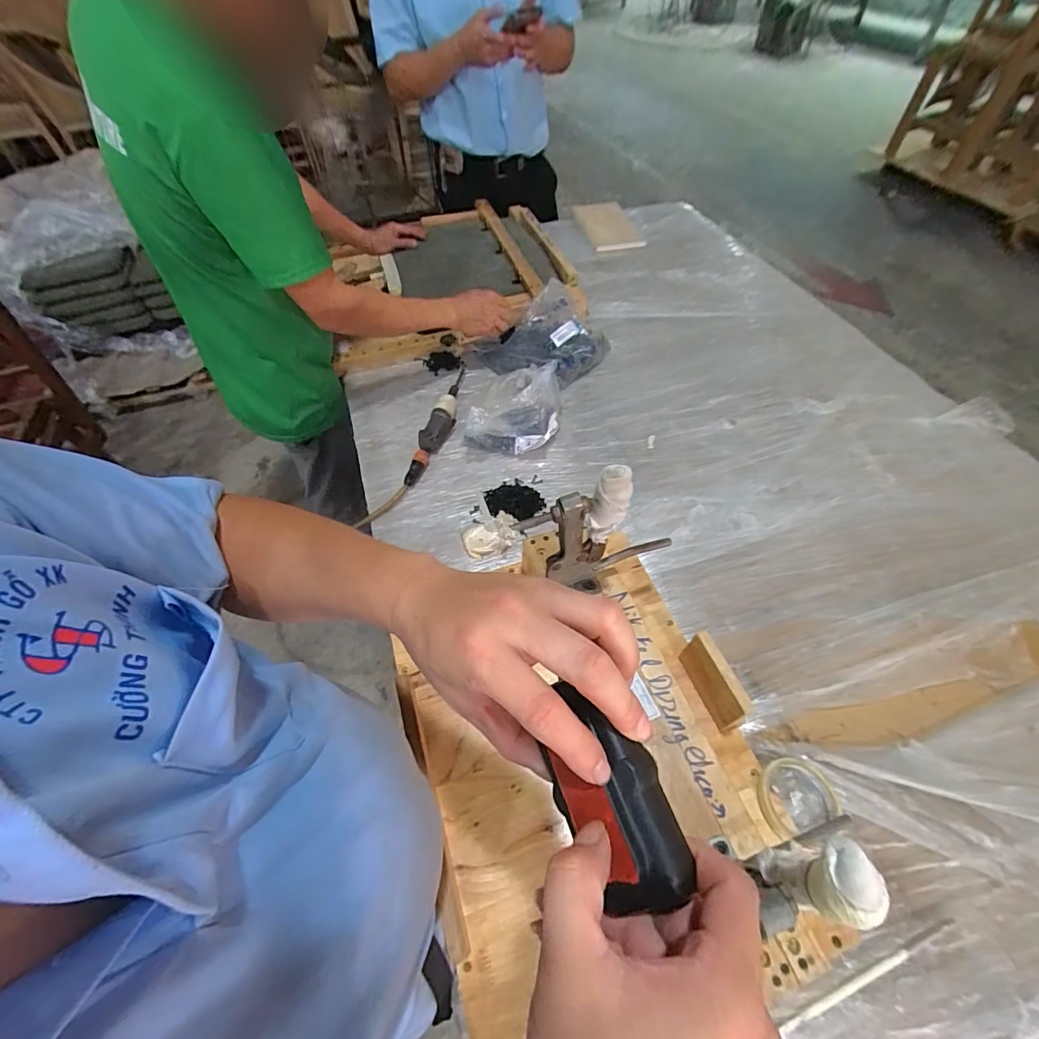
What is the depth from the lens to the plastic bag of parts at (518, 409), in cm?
85.7
